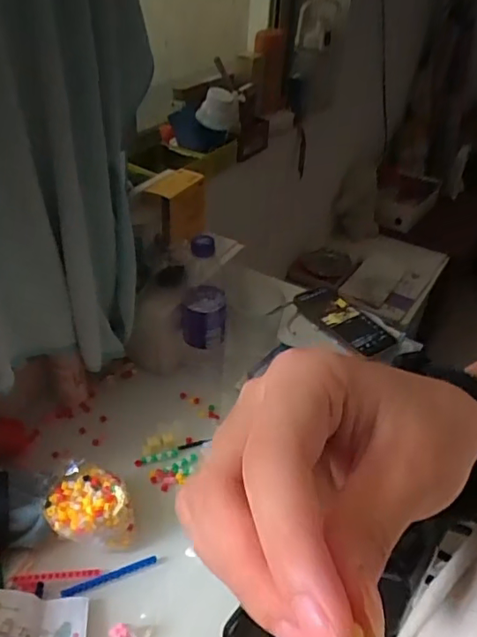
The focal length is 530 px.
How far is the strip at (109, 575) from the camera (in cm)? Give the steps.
Edge pixels: (59, 596), (158, 557)
Physical span ≈ 11.1 cm
Apparent span = √((158 - 59)² + (596 - 557)²) = 106 px
Depth = focal length · physical span / apparent span = 530 · 11.1 / 106 = 55.5 cm
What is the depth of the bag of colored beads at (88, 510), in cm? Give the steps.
Edge pixels: (44, 510), (133, 510)
Physical span ≈ 10.0 cm
Apparent span = 133 - 44 = 89 px
Depth = focal length · physical span / apparent span = 530 · 10.0 / 89 = 59.6 cm
